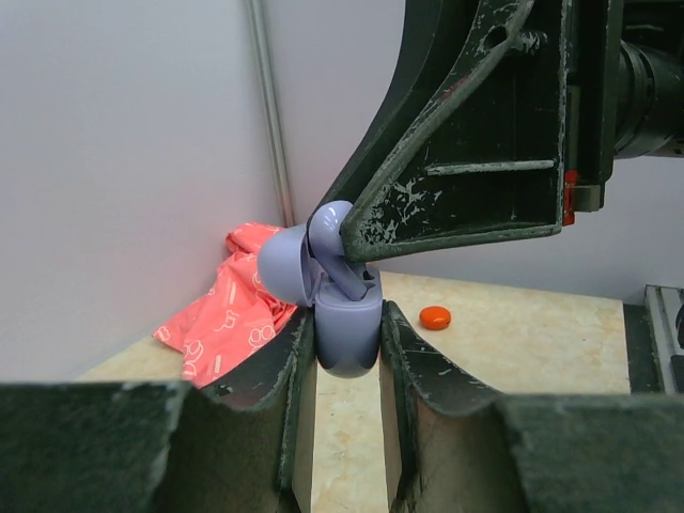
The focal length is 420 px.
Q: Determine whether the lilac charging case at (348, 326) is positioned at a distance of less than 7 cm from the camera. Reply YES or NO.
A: NO
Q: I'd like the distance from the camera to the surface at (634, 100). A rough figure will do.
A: approximately 17 cm
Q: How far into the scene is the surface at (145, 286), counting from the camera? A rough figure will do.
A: approximately 71 cm
